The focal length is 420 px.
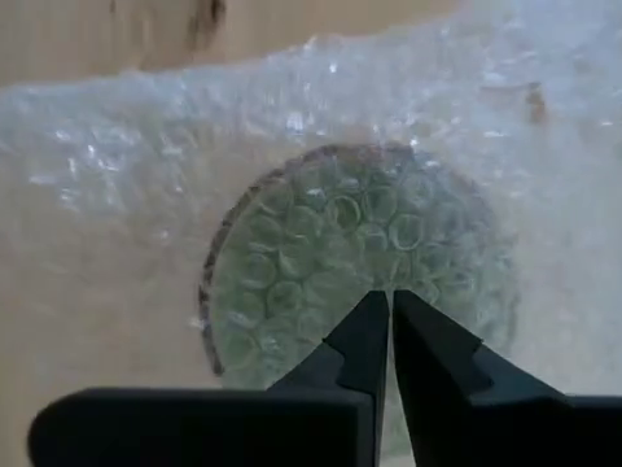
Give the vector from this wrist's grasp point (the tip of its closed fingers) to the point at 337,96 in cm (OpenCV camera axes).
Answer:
(-0.7, -8.7, 9.8)

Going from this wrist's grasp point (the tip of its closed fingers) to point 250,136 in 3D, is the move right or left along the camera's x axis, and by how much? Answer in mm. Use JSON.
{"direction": "left", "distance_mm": 48}

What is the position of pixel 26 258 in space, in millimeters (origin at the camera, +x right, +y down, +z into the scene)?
(-130, 12, 205)

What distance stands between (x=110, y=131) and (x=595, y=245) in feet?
0.767

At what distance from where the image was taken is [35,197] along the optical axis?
0.202m

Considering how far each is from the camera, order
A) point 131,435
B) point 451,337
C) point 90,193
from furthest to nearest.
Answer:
point 90,193
point 451,337
point 131,435

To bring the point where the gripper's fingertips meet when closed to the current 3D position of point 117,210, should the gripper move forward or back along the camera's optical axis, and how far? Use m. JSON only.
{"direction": "forward", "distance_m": 0.087}

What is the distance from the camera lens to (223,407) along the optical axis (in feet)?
0.121

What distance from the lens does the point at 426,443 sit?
7.4 cm

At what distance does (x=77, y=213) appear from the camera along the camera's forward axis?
0.652 feet

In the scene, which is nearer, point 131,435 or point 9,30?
point 131,435

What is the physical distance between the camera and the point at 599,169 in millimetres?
193

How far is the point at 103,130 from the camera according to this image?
0.200 m

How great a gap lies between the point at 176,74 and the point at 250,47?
38 mm

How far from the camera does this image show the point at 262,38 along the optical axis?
0.687 ft

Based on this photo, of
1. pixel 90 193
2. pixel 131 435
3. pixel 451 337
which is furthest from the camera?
pixel 90 193

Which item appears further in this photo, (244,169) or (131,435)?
(244,169)

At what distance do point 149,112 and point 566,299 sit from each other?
214 mm

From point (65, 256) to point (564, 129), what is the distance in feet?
0.801

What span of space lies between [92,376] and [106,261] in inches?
2.25

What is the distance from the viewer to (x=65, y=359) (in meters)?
0.209

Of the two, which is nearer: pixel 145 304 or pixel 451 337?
pixel 451 337

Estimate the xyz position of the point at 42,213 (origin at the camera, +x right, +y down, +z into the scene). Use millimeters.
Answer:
(-122, -9, 202)

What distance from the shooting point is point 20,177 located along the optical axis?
0.202 m

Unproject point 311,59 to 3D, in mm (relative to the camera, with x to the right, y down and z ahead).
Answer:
(1, -87, 210)

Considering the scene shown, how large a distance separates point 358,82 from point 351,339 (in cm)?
16.4

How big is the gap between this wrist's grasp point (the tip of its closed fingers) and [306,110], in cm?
12.7
